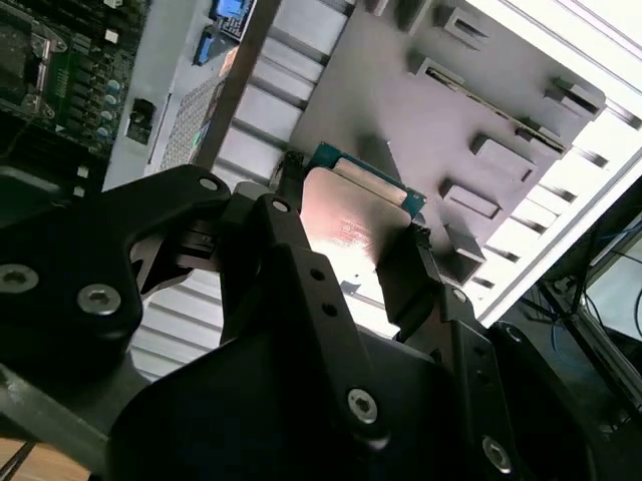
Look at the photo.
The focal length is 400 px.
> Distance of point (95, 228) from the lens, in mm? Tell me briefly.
The camera is 76 millimetres from point (95, 228).
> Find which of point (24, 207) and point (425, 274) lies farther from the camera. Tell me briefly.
I think point (24, 207).
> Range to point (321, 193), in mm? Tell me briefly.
Somewhere near 138 millimetres.
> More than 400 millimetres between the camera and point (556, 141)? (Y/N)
N
